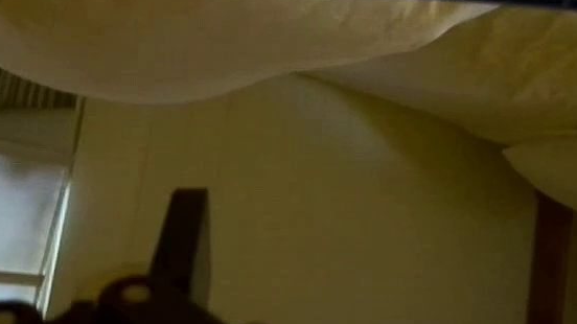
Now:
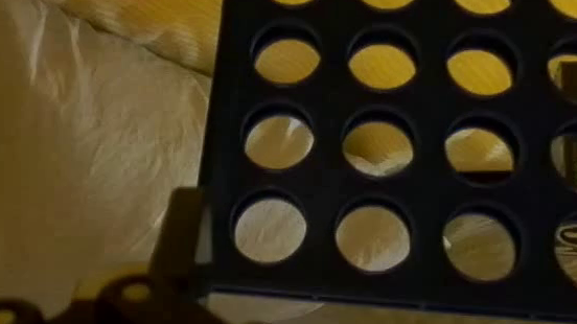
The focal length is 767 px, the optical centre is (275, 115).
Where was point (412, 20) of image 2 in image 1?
out of view
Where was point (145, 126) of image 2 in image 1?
out of view
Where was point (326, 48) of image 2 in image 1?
out of view
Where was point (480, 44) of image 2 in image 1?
out of view
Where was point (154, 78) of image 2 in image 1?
out of view
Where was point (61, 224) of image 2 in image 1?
out of view
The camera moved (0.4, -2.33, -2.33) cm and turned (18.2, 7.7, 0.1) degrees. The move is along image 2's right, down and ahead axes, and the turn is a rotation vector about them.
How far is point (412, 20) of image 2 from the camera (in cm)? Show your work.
In image 1: out of view, so can't triangulate
Depth ≈ 27.9 cm
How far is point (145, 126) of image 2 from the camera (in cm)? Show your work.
In image 1: out of view, so can't triangulate
Depth ≈ 54.2 cm
